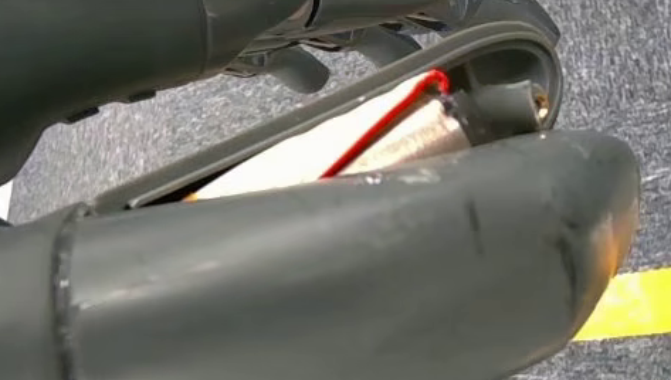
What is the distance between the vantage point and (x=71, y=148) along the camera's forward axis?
1.231 meters

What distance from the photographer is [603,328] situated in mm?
549

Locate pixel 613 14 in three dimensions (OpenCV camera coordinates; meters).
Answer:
(0.283, -0.178, 0.595)

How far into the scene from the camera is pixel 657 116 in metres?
0.550

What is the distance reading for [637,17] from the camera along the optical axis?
22.76 inches

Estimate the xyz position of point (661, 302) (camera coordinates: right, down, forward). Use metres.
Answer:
(0.290, 0.101, 0.520)

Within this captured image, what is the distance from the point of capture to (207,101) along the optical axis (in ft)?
3.239

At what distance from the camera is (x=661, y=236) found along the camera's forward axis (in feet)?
1.740

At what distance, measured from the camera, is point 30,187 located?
1.294 m

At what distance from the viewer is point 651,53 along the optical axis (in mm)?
564

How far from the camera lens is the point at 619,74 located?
581 millimetres
